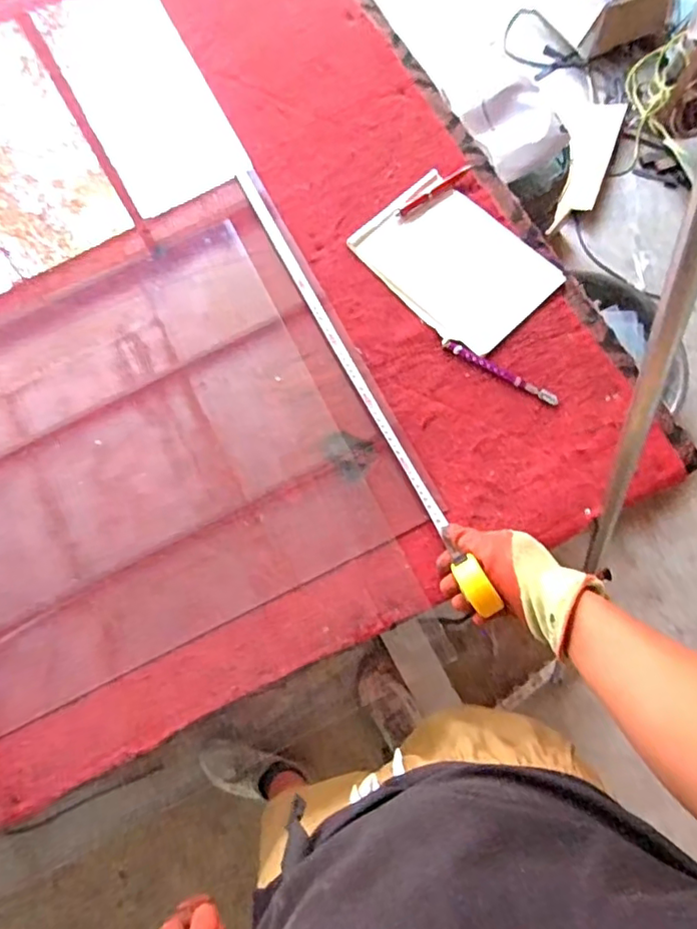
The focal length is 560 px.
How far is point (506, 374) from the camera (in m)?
0.735
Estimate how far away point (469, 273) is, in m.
0.781
